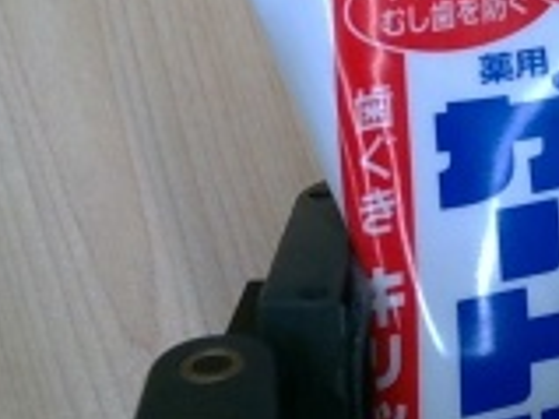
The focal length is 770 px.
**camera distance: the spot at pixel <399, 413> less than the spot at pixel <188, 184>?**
Yes.

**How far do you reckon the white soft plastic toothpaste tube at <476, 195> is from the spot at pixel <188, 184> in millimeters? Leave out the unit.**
90

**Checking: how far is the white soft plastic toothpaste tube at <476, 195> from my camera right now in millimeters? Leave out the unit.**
74

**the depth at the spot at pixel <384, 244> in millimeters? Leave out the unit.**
77

